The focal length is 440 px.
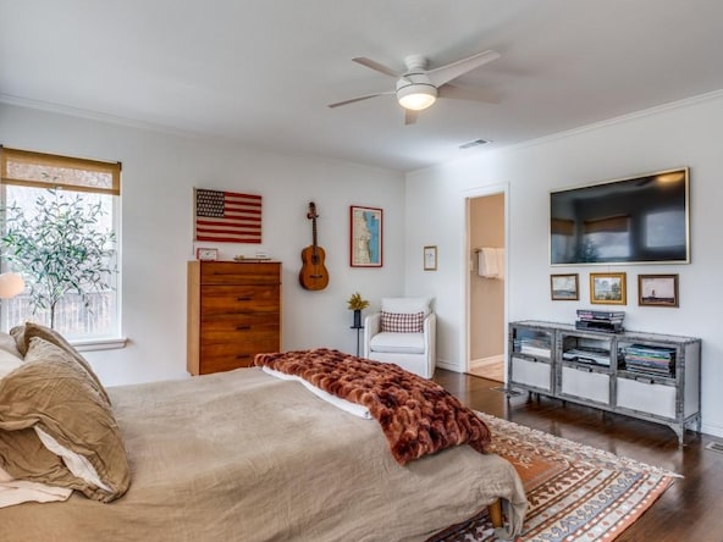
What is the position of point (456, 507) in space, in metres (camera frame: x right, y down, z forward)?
(0.39, 0.97, 1.79)

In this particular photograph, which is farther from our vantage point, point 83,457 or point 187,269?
point 187,269

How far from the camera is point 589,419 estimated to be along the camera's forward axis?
3.61 m

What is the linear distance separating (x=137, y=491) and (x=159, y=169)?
356cm

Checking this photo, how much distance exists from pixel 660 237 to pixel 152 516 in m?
3.94

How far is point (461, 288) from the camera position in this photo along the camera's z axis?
5.36 metres

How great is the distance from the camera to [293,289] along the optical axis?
5099mm

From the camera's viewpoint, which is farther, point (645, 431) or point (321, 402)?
point (645, 431)

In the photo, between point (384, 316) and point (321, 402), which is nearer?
point (321, 402)

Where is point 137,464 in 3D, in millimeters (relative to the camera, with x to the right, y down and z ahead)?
(-737, 637, 1462)

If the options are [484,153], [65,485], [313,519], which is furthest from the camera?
[484,153]

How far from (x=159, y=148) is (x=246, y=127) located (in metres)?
0.85

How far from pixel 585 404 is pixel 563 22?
115 inches

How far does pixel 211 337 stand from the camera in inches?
160

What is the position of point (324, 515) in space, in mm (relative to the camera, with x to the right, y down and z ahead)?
(-130, 861, 1545)

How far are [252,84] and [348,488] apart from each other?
2.80m

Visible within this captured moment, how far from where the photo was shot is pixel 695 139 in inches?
134

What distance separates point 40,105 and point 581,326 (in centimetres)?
491

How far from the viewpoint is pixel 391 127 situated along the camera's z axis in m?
4.15

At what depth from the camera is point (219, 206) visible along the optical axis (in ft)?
14.9

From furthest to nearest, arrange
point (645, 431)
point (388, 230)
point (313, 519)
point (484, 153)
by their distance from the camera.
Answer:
1. point (388, 230)
2. point (484, 153)
3. point (645, 431)
4. point (313, 519)

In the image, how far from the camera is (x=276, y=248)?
497cm

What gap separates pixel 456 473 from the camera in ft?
6.07
